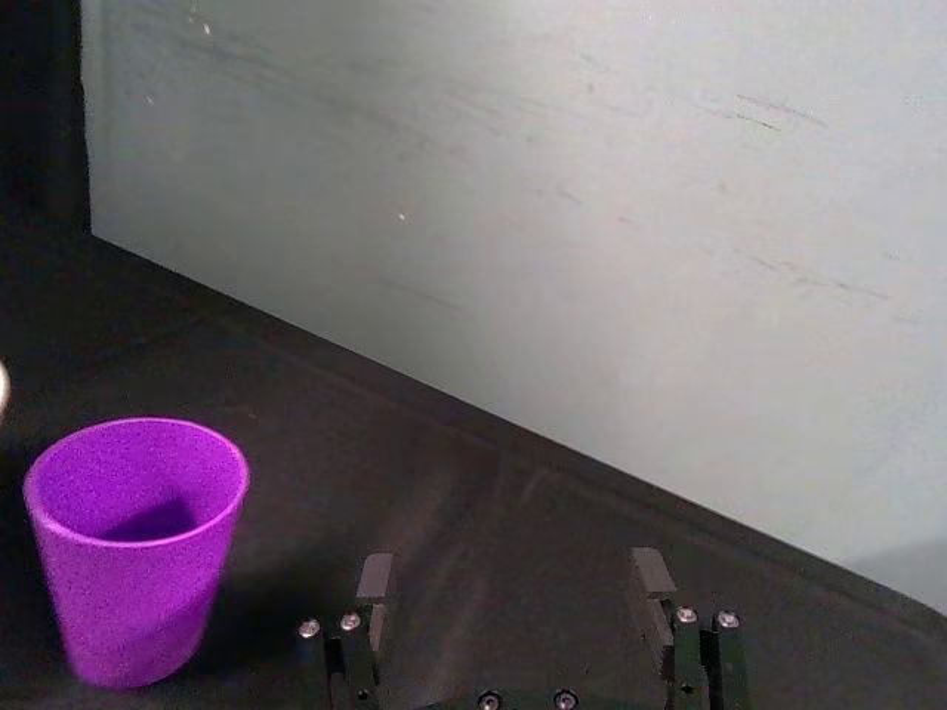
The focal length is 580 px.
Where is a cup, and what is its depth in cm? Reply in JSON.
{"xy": [135, 568], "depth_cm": 17.1}
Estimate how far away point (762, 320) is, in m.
0.636
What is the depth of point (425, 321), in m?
0.770
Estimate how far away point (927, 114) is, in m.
0.528
